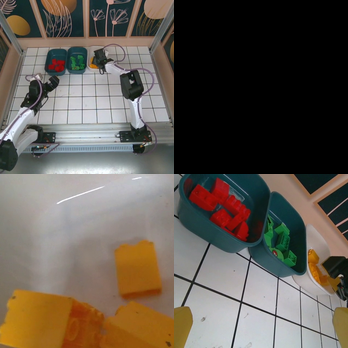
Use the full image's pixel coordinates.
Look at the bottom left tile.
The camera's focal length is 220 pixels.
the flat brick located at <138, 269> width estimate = 0.031 m.
